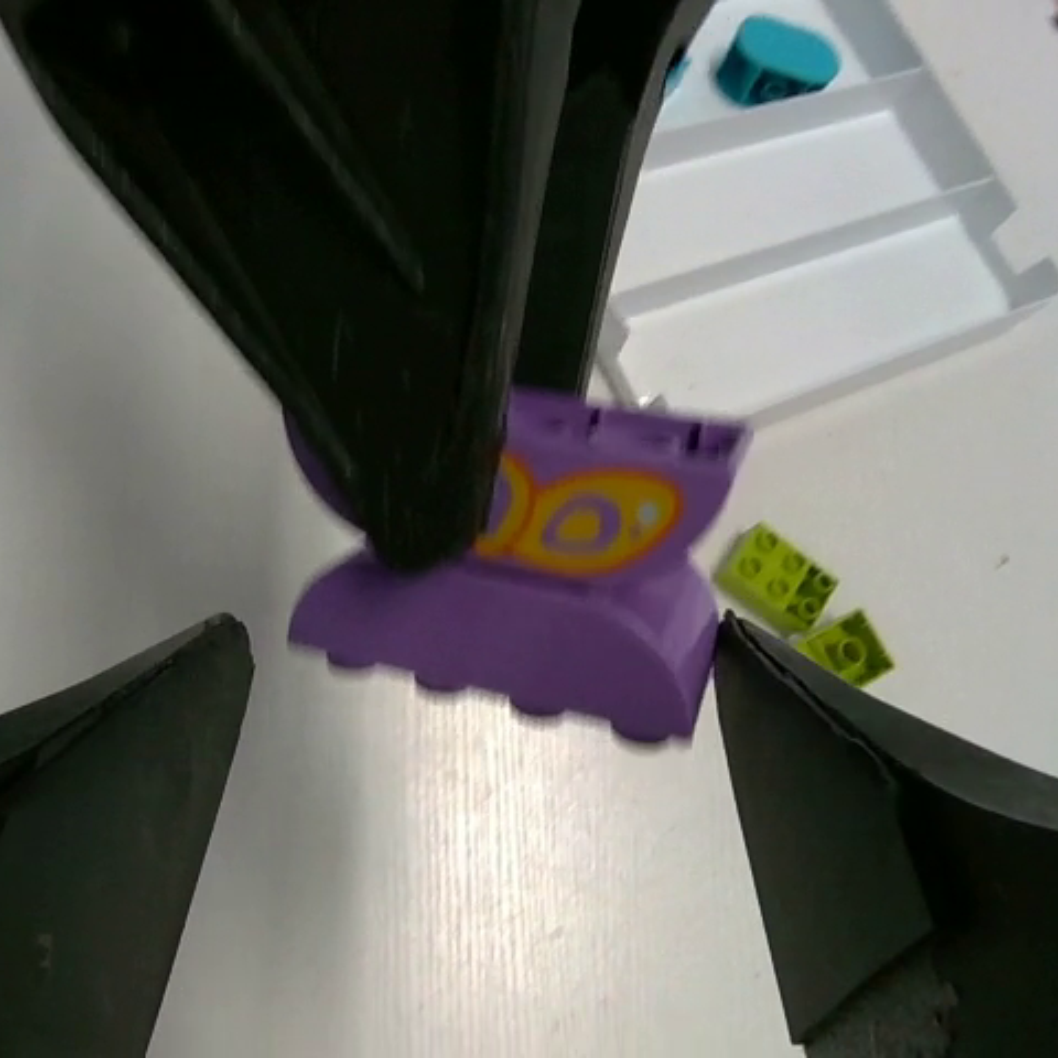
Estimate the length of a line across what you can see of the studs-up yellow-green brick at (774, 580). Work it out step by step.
Actual span ≈ 5.0 cm
Opposite edges: (732, 548), (818, 613)
Span in the image = √((818 - 732)² + (613 - 548)²) = 108 px
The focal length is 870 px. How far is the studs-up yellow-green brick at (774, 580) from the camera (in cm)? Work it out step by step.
Depth = focal length · actual span / span in the image = 870 · 5.0 / 108 = 40.3 cm
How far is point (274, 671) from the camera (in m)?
0.360
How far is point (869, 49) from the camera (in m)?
0.529
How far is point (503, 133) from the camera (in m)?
0.093
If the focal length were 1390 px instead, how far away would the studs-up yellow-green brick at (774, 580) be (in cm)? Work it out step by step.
Depth = focal length · actual span / span in the image = 1390 · 5.0 / 108 = 64.4 cm
